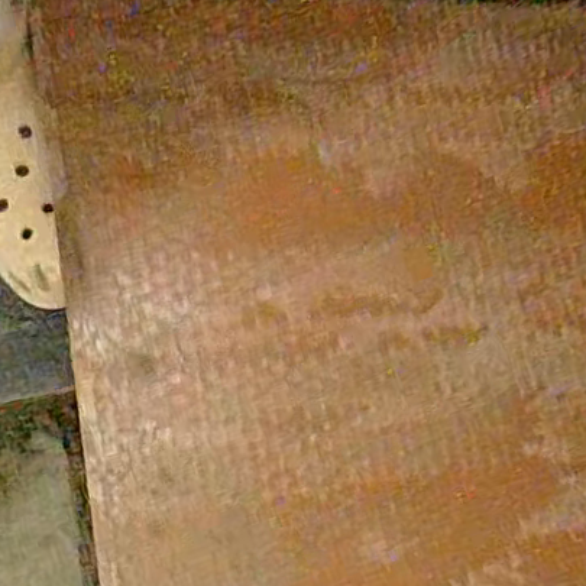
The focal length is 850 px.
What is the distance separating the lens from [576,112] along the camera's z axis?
0.600 metres

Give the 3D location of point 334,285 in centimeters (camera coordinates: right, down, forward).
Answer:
(2.3, -0.3, 47.8)

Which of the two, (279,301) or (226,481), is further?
(279,301)

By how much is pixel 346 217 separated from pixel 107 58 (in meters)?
0.160

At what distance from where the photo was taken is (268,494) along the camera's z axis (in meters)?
0.422

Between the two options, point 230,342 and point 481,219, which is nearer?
point 230,342

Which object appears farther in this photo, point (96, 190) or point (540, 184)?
point (540, 184)

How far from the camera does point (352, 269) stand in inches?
19.11

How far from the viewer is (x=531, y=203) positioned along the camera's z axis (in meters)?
0.543

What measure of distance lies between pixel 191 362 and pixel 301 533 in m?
0.103

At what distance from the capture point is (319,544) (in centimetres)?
42.4

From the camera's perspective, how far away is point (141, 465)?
406mm

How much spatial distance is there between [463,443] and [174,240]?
0.634ft

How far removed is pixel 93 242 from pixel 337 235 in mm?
138

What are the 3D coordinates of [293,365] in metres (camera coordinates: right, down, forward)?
(0.000, 0.039, 0.451)

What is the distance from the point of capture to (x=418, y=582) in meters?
0.434

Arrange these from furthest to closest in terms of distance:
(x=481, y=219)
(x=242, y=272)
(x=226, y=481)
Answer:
1. (x=481, y=219)
2. (x=242, y=272)
3. (x=226, y=481)

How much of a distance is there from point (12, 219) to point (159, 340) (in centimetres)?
10.9

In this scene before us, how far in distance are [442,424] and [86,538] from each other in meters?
0.206

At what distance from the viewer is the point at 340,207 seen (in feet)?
1.635

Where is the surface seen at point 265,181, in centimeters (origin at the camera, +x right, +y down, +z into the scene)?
(-1.6, -6.2, 49.0)

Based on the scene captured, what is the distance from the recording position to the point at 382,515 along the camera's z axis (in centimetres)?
44.0

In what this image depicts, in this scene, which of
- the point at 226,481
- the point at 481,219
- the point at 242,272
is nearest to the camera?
the point at 226,481
